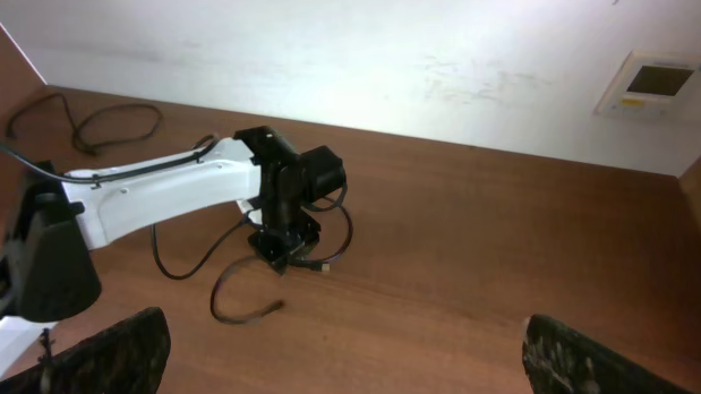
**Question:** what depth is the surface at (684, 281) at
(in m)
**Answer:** Estimated at 0.644 metres.

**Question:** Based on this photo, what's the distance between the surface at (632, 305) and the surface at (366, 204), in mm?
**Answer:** Approximately 492 millimetres.

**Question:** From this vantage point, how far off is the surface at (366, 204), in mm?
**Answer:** I'd estimate 750 millimetres.

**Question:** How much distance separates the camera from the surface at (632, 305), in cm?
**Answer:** Depth: 61.5 centimetres.

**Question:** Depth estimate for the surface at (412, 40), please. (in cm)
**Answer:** About 70.2 centimetres.

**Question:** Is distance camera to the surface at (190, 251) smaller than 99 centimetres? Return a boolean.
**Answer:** True

